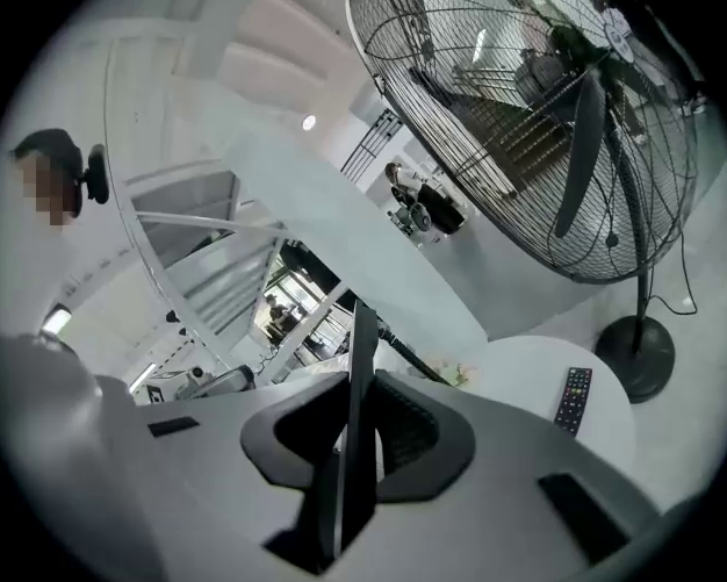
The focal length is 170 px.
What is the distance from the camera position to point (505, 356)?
33.1 centimetres

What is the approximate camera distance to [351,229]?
1.848 feet

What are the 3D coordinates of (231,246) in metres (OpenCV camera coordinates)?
(-0.502, -0.163, 0.564)

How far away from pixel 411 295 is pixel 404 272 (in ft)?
0.293

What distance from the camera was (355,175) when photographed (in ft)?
17.143

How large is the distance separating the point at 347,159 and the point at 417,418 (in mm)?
6587

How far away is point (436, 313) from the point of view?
634 mm

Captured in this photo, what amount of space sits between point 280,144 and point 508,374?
95.7cm

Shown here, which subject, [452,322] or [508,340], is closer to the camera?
[508,340]

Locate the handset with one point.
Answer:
[573, 401]

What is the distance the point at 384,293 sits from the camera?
64.1cm

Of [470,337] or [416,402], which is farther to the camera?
[470,337]

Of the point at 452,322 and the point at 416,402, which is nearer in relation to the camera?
the point at 416,402

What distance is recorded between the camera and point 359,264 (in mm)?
614

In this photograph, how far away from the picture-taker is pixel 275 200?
0.575m

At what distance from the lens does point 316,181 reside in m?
0.521

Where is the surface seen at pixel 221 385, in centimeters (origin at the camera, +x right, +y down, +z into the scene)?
(-17.3, 11.6, 16.6)

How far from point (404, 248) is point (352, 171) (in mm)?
6017
